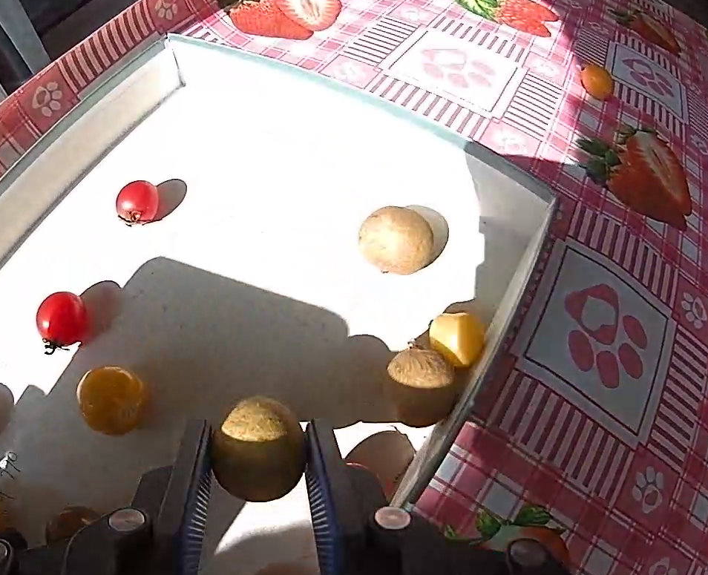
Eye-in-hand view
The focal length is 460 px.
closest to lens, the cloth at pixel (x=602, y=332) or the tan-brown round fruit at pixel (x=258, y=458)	the tan-brown round fruit
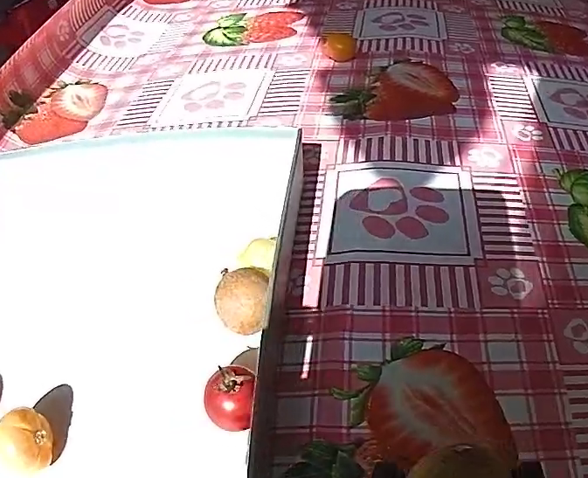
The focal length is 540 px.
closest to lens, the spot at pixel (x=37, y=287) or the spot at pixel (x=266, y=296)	the spot at pixel (x=266, y=296)
